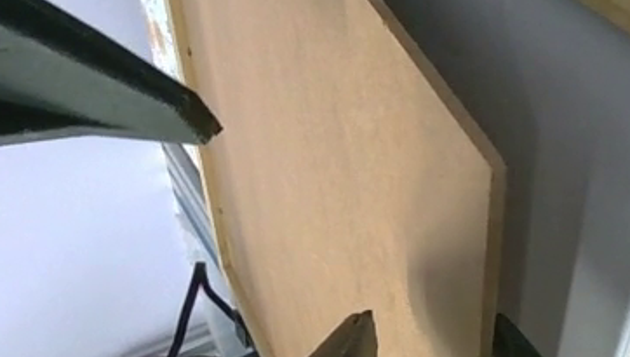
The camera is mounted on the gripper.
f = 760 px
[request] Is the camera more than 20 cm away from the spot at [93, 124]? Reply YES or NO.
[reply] NO
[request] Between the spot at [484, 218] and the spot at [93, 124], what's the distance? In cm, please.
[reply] The estimated distance from the spot at [93, 124] to the spot at [484, 218] is 7.5 cm.
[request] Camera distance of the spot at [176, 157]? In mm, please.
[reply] The spot at [176, 157] sits 757 mm from the camera.
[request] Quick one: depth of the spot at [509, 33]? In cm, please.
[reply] The distance between the lens and the spot at [509, 33] is 15.2 cm.
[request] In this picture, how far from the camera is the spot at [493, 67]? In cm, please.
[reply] The camera sees the spot at [493, 67] at a depth of 16.1 cm.
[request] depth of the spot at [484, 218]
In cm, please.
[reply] From where the picture was taken, the spot at [484, 218] is about 12.5 cm away.
